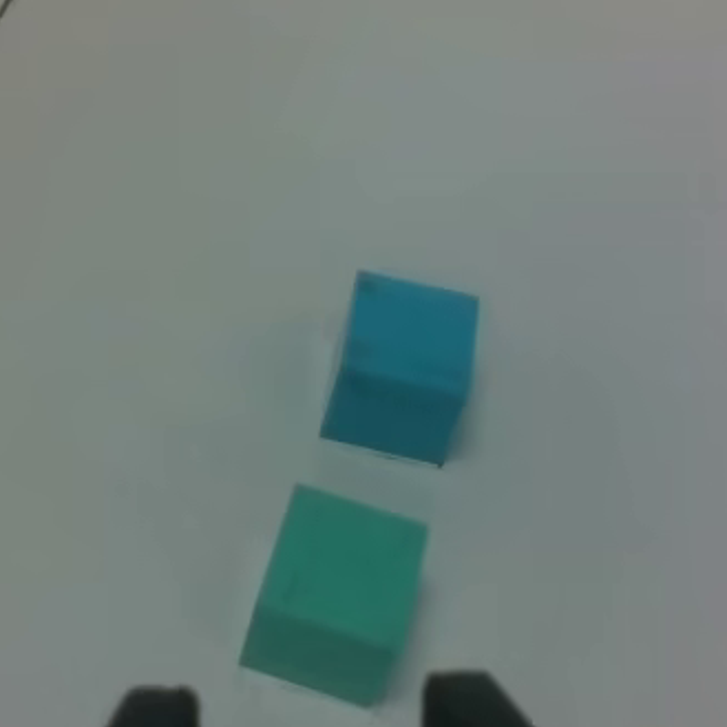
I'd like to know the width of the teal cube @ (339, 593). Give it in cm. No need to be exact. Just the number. 4
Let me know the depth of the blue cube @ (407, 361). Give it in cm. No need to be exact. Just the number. 41
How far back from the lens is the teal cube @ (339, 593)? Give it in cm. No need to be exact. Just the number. 36
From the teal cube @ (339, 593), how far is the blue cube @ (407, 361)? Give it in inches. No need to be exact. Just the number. 3
